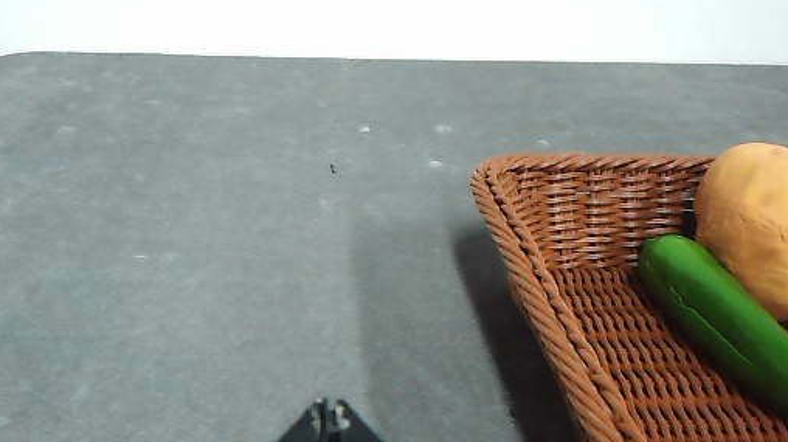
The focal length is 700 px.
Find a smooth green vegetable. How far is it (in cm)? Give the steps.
Pixel: (698, 295)
Endpoints: (709, 355), (759, 305)
Apparent size = √((759 − 709)² + (355 − 305)²) = 71 px
True size ≈ 2.9 cm
Depth = focal length × true size ÷ apparent size = 700 × 2.9 ÷ 71 = 28.6 cm
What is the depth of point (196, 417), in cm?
29.8
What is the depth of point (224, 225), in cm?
43.7
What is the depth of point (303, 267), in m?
0.40
